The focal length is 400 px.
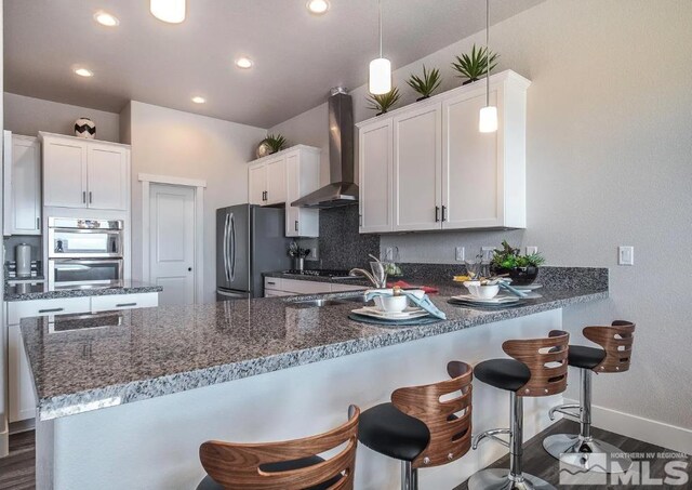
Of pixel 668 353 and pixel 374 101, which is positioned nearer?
pixel 668 353

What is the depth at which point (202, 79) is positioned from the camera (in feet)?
13.5

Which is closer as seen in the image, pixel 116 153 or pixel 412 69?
pixel 412 69

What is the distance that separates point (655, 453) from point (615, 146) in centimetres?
185

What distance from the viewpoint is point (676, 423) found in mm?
2354

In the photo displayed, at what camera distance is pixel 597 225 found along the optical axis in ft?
8.68

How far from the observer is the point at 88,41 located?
133 inches

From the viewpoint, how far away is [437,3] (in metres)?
2.88

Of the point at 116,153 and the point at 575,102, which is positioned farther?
the point at 116,153

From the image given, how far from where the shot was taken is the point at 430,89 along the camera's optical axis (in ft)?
11.0

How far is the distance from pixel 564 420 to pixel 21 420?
3.66m

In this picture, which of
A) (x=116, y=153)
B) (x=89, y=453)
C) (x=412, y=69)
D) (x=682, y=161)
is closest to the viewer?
(x=89, y=453)

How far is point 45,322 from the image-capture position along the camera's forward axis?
53.6 inches

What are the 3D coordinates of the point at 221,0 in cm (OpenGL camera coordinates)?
(-88, 172, -282)

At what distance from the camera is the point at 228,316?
1.53 metres

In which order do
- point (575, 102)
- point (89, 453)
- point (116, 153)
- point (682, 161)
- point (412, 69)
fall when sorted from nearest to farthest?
point (89, 453), point (682, 161), point (575, 102), point (412, 69), point (116, 153)

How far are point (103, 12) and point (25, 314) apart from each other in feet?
7.29

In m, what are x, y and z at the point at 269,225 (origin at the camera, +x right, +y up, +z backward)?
(-0.92, 0.23, -4.82)

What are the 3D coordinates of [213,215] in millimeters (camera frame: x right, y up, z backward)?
(-1769, 390, -5355)

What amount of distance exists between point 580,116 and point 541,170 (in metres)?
0.42

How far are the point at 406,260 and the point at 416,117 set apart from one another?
51.7 inches

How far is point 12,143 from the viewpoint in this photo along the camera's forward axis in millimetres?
4070

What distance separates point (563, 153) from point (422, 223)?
113cm
